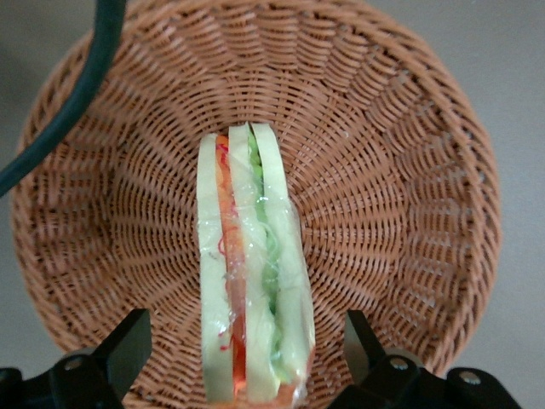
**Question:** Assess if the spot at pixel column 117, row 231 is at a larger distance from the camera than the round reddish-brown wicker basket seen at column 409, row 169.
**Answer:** Yes

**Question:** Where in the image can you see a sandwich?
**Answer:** column 248, row 273

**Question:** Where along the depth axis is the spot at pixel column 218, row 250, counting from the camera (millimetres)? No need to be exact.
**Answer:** 160 mm

